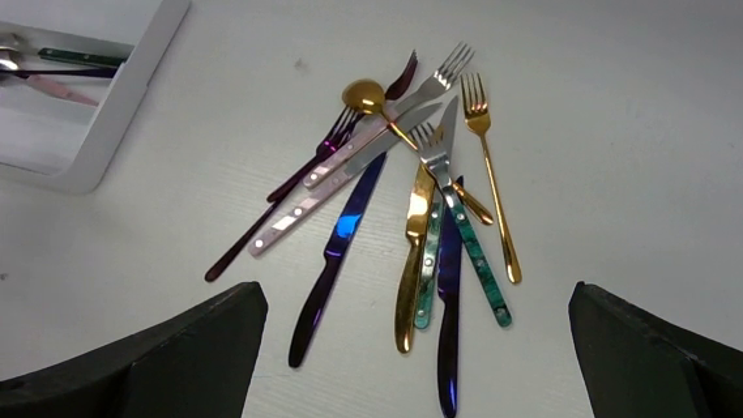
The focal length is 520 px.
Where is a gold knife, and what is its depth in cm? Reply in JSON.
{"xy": [425, 184], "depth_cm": 48.0}
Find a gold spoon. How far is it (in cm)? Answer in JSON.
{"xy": [363, 94], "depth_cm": 51.9}
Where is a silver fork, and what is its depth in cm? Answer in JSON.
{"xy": [434, 153], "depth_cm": 49.2}
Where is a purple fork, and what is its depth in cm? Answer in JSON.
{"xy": [341, 132], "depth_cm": 50.7}
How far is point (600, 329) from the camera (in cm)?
12.4
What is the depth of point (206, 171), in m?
0.51
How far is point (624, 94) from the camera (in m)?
0.50
